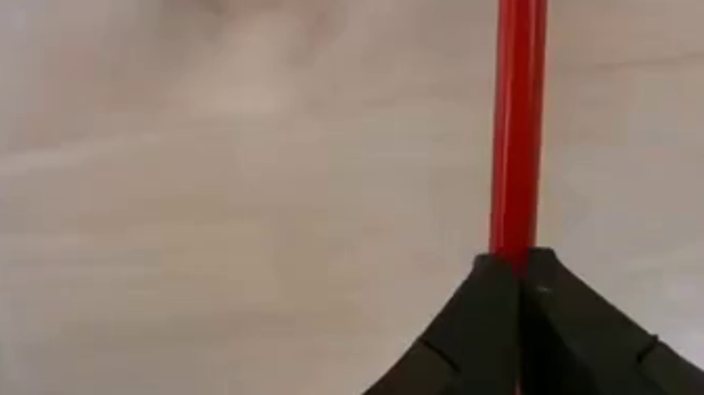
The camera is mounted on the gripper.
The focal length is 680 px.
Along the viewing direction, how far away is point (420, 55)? 13.9 centimeters.
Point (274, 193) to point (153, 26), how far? 4.5 centimeters.
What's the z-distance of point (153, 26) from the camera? 15.1 centimeters.
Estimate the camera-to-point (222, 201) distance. 16.4 centimeters.
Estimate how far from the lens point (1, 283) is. 19.1 centimeters.
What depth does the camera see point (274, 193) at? 16.0 centimeters.
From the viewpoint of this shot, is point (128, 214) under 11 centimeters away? Nope.
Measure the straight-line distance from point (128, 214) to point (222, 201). 2.5 centimeters.
